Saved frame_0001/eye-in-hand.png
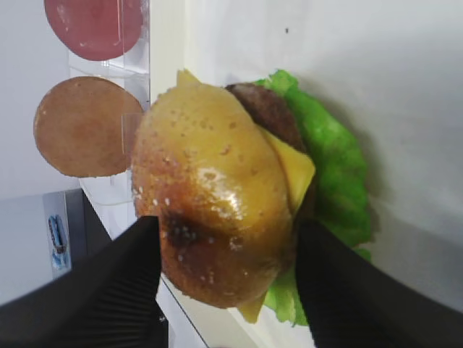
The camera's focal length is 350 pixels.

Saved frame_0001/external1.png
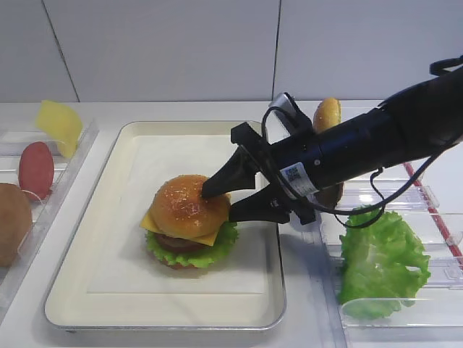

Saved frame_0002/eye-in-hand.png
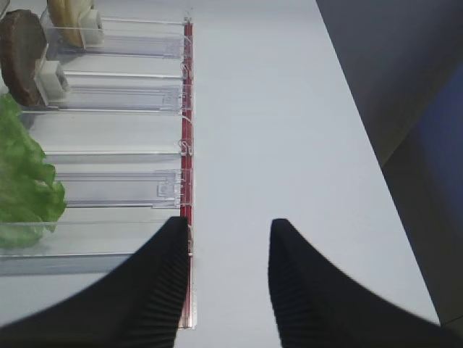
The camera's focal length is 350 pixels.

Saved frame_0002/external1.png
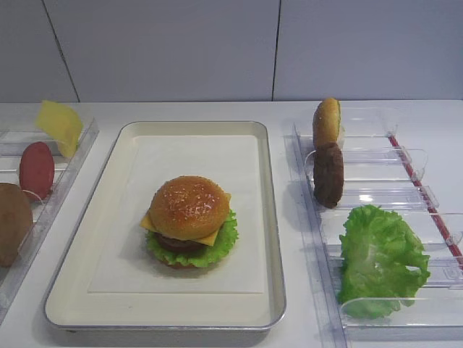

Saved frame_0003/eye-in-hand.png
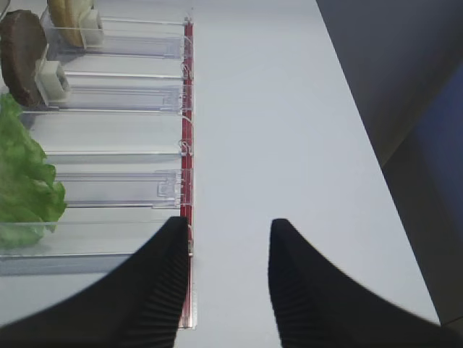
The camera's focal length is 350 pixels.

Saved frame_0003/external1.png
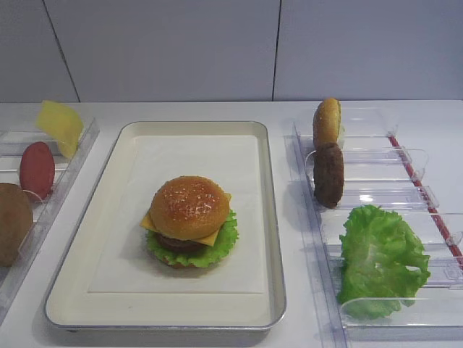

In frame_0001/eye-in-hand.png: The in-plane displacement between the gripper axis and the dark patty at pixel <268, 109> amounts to 14 millimetres to the right and 38 millimetres up.
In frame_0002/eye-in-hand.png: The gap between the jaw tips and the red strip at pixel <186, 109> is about 290 millimetres.
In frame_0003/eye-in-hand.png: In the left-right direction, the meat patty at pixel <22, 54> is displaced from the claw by 184 millimetres to the left.
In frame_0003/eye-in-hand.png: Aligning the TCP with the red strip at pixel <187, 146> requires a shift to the left.
